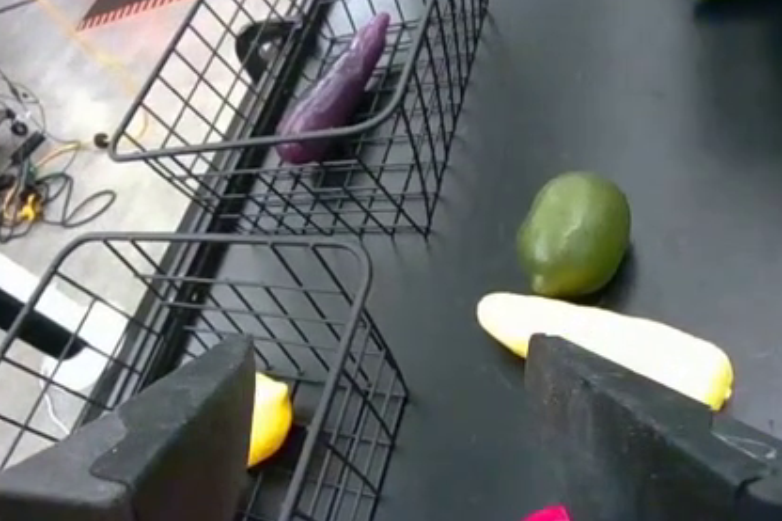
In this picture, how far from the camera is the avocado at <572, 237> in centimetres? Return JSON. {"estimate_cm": 31}
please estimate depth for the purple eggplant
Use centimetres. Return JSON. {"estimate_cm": 48}
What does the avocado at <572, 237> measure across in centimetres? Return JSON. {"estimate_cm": 5}
